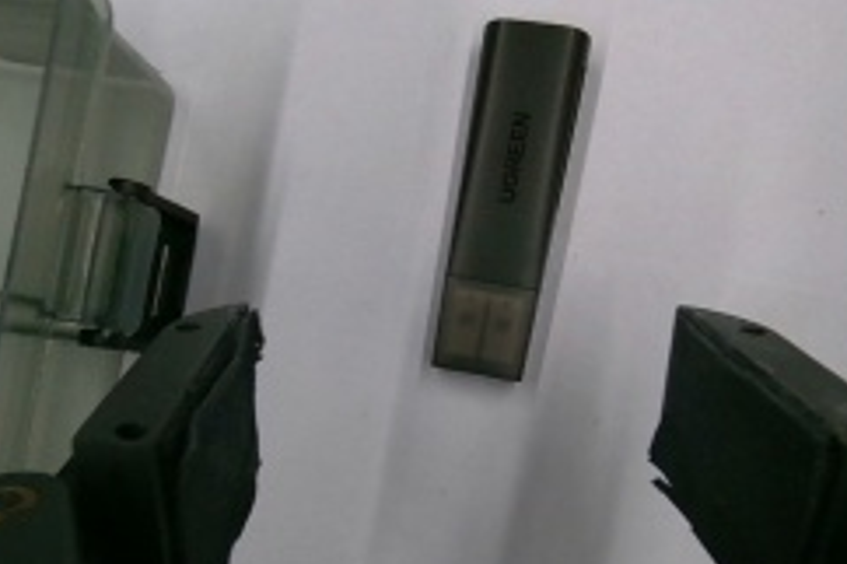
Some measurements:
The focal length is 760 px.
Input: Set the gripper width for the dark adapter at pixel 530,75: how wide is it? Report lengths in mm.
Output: Looks like 17 mm.
